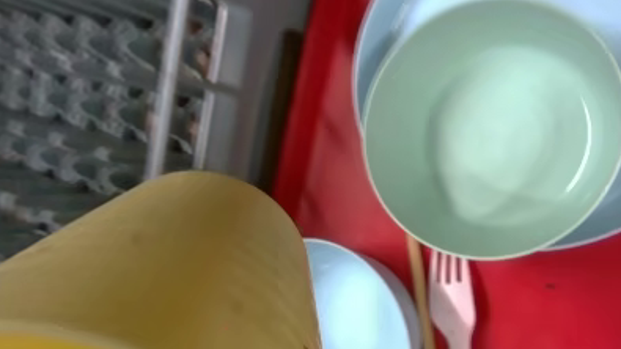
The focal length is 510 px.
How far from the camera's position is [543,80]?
0.260 metres

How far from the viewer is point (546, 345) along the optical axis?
25.6 cm

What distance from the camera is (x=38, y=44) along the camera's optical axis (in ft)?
1.603

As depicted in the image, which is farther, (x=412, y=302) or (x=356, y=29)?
(x=356, y=29)

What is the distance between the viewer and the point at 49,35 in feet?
1.570

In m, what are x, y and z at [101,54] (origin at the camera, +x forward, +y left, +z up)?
(0.438, 0.174, 0.100)

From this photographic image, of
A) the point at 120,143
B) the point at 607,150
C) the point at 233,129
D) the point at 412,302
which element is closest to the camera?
the point at 607,150

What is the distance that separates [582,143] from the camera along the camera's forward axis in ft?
0.814

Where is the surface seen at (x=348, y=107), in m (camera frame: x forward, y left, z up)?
(0.324, -0.024, 0.041)

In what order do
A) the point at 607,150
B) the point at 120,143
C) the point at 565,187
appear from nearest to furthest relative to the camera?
the point at 607,150
the point at 565,187
the point at 120,143

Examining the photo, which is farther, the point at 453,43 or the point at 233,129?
the point at 233,129

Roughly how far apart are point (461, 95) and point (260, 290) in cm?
22.2

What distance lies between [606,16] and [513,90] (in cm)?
5.3

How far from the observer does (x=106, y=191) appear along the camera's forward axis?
437mm

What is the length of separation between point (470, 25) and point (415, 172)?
0.081 m

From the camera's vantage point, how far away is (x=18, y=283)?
7.4cm

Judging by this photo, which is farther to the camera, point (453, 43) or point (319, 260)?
point (319, 260)

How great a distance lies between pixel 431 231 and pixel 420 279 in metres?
0.045

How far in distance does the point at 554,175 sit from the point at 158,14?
30.6 centimetres

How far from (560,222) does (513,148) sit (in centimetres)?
4.9

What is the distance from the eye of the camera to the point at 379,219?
310mm

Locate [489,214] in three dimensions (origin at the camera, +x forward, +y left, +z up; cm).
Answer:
(27.0, -9.6, -2.2)

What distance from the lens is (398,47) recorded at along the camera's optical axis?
252 mm
